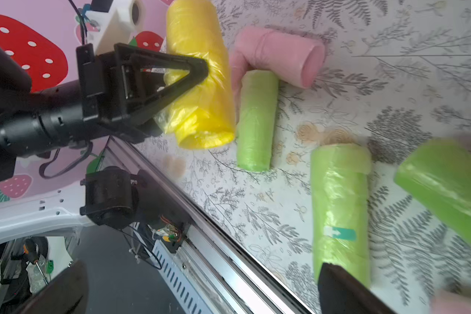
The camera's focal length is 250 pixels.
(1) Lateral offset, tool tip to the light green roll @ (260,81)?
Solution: right by 0.085 meters
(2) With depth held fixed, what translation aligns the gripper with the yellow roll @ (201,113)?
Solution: left by 0.001 meters and up by 0.017 meters
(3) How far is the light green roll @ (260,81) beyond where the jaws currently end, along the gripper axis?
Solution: 0.299 meters
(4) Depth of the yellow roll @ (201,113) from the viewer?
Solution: 0.199 meters
